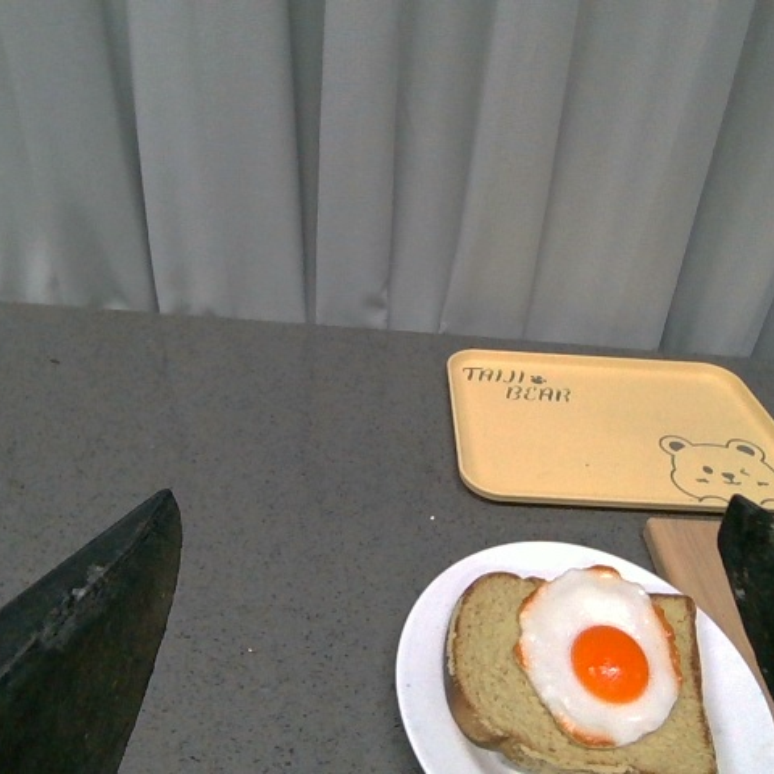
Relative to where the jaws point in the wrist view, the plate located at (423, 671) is 0.243 m down.
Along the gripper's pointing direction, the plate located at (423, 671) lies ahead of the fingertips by 0.153 m.
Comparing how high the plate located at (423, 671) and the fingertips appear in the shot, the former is lower.
